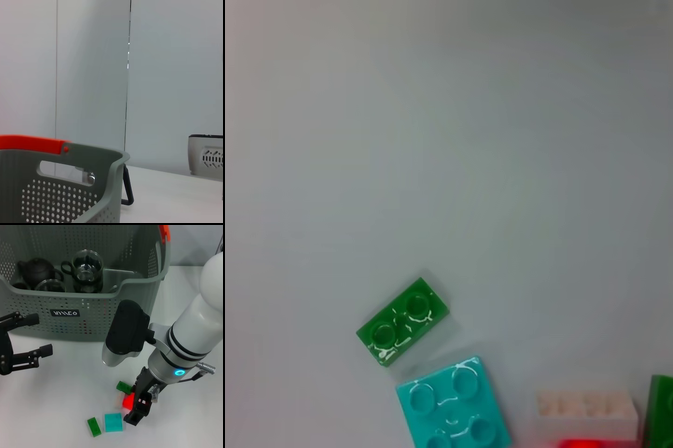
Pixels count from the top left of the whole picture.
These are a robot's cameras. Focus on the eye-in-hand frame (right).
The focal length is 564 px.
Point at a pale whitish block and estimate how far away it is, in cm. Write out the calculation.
Location: (588, 416)
Edges: (538, 415), (636, 415)
Span in the image = 636 − 538 = 98 px
Actual span ≈ 3.2 cm
Depth = focal length × actual span ÷ span in the image = 564 × 3.2 ÷ 98 = 18.4 cm
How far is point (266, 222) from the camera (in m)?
0.23
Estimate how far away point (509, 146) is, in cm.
22.4
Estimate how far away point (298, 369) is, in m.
0.21
